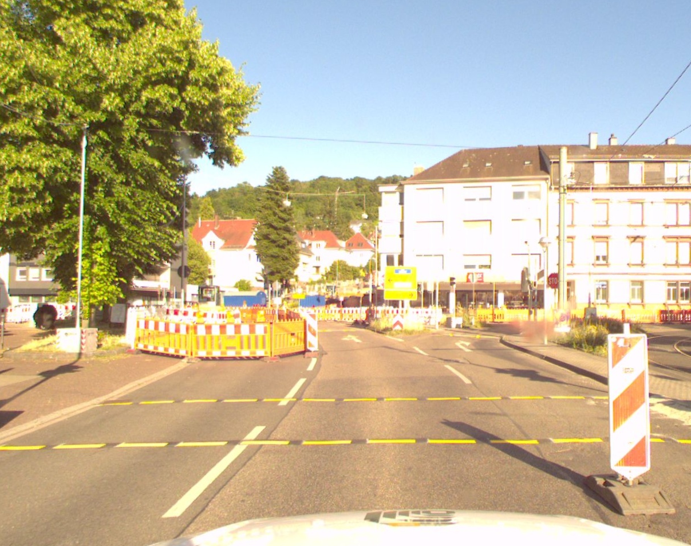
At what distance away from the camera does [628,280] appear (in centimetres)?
4475

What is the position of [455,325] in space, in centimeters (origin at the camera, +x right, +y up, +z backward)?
(662, -310, -3210)

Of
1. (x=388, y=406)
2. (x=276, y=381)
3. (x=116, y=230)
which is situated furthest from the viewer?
(x=116, y=230)

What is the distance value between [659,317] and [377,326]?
2301 centimetres

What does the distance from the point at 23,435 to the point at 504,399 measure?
6.55 meters

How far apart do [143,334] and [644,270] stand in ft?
138

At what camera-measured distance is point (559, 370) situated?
11.9 meters

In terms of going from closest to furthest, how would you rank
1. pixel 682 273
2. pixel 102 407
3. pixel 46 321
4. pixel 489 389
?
1. pixel 102 407
2. pixel 489 389
3. pixel 46 321
4. pixel 682 273

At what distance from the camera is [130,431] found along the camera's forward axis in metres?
7.00

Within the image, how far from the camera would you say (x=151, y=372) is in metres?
13.1

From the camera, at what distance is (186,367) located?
568 inches

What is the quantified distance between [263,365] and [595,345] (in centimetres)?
984

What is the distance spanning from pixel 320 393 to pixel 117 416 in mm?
3115

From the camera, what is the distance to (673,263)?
4409 centimetres

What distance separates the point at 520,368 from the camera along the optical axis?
40.8ft

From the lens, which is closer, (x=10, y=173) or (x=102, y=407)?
(x=102, y=407)

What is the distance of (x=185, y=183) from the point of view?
27080 mm

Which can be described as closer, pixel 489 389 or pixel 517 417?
pixel 517 417

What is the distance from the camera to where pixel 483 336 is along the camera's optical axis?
2522 centimetres

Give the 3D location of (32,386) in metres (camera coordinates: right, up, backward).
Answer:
(-5.71, -2.09, -10.87)

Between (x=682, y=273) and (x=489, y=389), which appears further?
(x=682, y=273)

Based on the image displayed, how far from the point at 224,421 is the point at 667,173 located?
48360 millimetres

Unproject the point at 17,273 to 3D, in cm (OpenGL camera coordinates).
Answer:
(-3536, -21, -6500)
